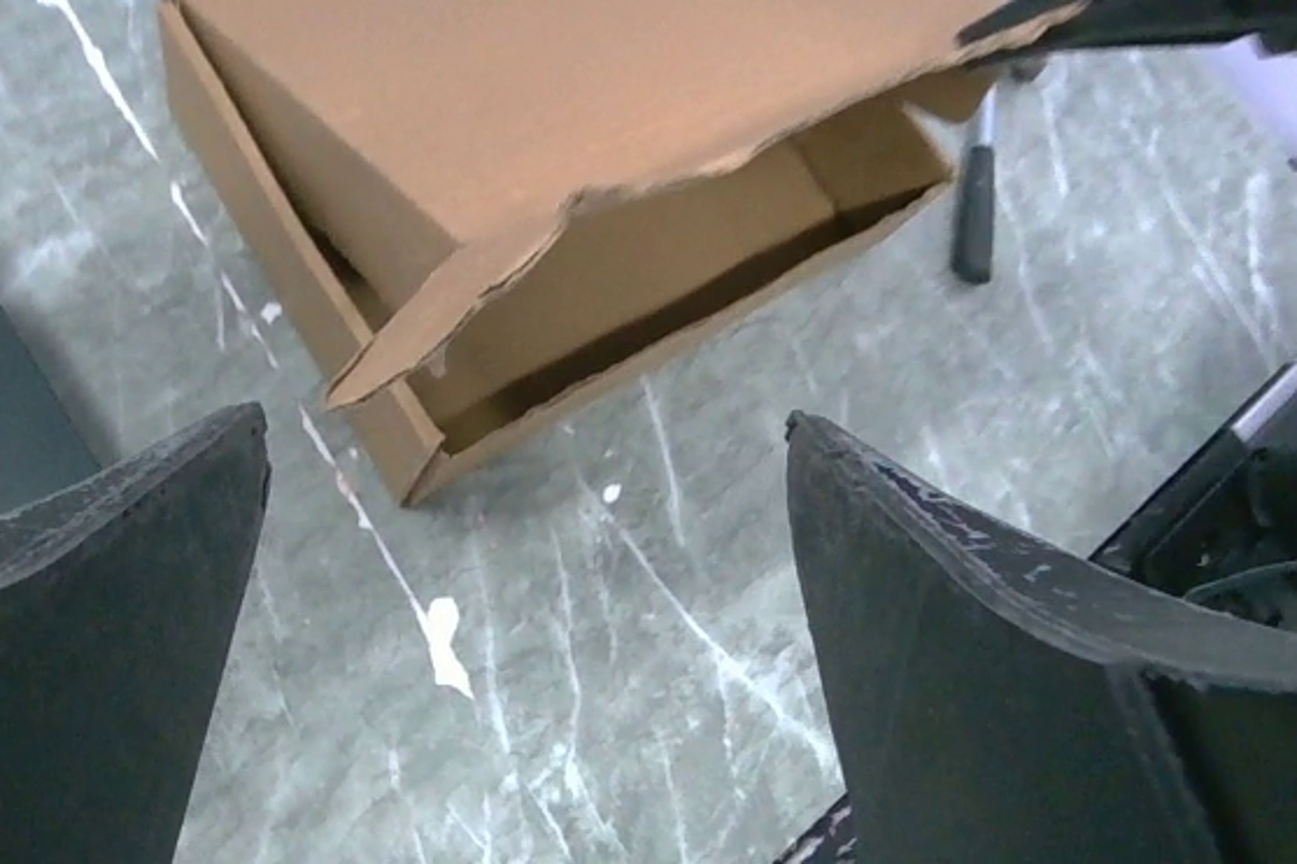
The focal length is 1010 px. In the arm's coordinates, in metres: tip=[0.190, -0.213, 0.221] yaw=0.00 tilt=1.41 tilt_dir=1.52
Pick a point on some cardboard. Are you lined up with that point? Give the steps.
Cardboard: pixel (550, 131)
Where the gripper would land if lowered straight down: (336, 667)
Offset right in the image ≈ 0.027 m
Offset up in the image ≈ 0.123 m
Image right, in the arm's axes = (cos(yaw), sin(yaw)) = (cos(0.00), sin(0.00)) = (1.000, 0.000)
Image up, in the arm's axes = (-sin(yaw), cos(yaw)) = (0.000, 1.000)
Move = offset right × image right + offset up × image up = 0.027 × (1.000, 0.000) + 0.123 × (0.000, 1.000) = (0.027, 0.123) m
Target = tip + move = (0.190, -0.213) + (0.027, 0.123) = (0.217, -0.090) m
Distance to move = √(0.027² + 0.123²) = 0.126 m
Lined up (within 0.02 m)? 0.126 ≥ 0.02, so no
